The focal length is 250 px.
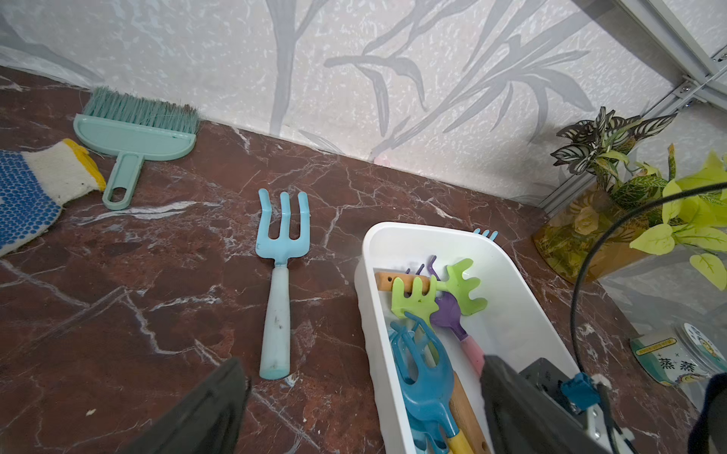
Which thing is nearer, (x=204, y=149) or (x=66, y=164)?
(x=66, y=164)

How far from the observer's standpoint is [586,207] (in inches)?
20.15

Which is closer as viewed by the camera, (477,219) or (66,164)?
(66,164)

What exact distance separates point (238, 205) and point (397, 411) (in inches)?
10.97

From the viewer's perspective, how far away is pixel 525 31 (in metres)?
0.438

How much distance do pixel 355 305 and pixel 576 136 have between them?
0.549 m

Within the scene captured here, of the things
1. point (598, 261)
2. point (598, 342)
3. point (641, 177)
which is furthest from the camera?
point (598, 261)

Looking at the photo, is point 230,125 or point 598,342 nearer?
point 230,125

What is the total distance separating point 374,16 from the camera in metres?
0.382

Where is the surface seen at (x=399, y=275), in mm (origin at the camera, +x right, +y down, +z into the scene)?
(48, 61, 327)

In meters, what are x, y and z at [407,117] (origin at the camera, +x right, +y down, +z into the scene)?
(0.091, -0.202, 0.510)

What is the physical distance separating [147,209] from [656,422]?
2.544ft

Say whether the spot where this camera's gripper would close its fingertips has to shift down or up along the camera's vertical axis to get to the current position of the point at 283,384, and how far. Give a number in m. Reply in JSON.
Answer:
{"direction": "down", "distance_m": 0.086}

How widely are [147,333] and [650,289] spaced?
0.933 metres

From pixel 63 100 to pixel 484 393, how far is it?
519mm

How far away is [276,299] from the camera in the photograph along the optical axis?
0.842 feet

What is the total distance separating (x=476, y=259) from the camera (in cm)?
40.4

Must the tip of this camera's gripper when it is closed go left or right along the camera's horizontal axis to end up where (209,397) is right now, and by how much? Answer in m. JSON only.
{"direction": "left", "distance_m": 0.045}

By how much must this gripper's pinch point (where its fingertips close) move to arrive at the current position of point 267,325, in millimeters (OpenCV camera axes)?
(-90, 38, 145)

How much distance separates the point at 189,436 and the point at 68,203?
315 mm

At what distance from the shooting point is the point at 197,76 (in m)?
0.392

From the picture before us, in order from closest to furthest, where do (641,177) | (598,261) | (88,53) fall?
(88,53) < (641,177) < (598,261)

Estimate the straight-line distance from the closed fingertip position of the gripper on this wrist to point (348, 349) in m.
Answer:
0.197

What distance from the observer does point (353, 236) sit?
0.381 metres

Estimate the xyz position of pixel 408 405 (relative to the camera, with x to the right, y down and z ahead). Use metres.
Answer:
(0.043, 0.159, 0.239)

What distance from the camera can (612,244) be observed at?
0.494 m

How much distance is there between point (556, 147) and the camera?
2.120ft
